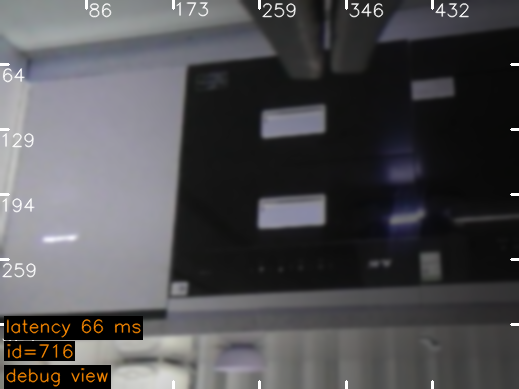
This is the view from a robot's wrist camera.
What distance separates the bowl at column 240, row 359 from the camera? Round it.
Approx. 1.6 m
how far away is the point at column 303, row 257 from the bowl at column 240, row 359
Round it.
Approx. 0.3 m
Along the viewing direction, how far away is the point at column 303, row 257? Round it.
Approx. 1.5 m
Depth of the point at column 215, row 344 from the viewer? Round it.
Approx. 1.6 m
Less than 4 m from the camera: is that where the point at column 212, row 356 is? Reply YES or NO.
YES
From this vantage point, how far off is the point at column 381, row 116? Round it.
Approx. 1.5 m
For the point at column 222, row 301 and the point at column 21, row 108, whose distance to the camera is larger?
The point at column 21, row 108
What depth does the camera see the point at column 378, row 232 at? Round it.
Approx. 1.4 m
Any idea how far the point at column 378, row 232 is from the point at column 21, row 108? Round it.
Approx. 1.0 m
